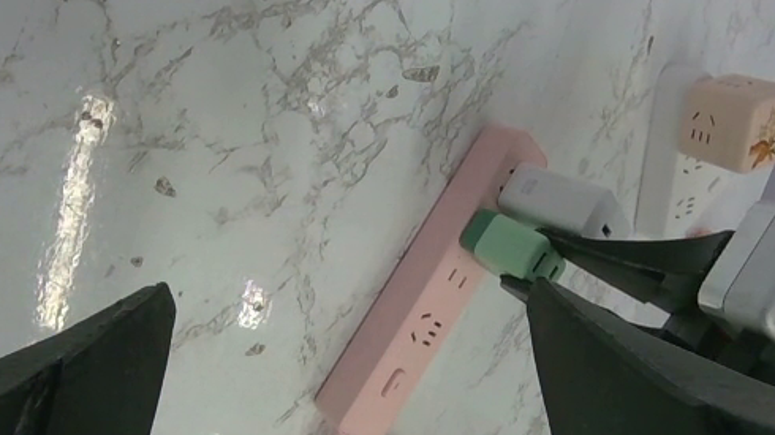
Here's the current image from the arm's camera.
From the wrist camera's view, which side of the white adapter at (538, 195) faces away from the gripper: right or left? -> Right
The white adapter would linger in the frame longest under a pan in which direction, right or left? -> Right
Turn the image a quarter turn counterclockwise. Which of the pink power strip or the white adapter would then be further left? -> The white adapter
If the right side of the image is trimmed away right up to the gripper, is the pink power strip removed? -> Yes
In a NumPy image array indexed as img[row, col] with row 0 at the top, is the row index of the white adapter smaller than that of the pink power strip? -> Yes
